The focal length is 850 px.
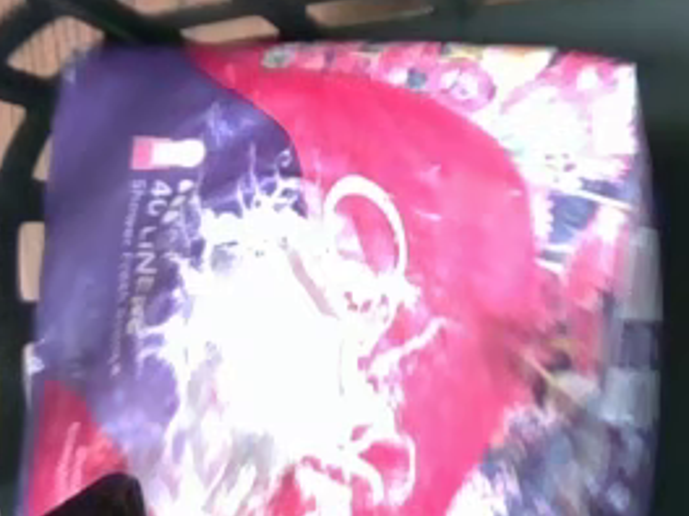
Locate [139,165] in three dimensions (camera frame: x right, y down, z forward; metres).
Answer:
(-0.039, -0.018, 0.167)

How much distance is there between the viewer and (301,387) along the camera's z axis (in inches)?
5.99

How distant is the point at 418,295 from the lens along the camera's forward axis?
14.7 centimetres

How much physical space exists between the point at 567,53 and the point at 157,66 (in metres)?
0.08

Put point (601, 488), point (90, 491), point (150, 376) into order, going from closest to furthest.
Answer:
point (90, 491) < point (601, 488) < point (150, 376)

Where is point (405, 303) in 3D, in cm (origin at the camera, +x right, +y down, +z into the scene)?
(1.1, 0.8, 14.8)

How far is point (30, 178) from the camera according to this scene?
7.88 inches

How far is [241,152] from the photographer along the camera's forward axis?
157mm

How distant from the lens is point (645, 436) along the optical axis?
5.74 inches

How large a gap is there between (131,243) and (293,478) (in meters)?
0.05

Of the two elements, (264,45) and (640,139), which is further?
(264,45)

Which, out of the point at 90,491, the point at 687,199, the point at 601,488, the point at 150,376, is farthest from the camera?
the point at 687,199

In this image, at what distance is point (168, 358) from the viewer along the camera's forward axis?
16.0cm

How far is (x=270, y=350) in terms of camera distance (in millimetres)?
154

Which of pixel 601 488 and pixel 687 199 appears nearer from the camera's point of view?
pixel 601 488

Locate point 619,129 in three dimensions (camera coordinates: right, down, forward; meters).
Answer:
(0.049, -0.023, 0.146)

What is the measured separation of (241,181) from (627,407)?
8.0cm

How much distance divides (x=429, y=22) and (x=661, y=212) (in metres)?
0.07

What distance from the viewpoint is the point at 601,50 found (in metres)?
0.19

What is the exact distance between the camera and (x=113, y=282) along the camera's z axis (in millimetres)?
167

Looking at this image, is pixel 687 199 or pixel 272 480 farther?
pixel 687 199

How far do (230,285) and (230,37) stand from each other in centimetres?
6.1

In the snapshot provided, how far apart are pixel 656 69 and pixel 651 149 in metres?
0.02
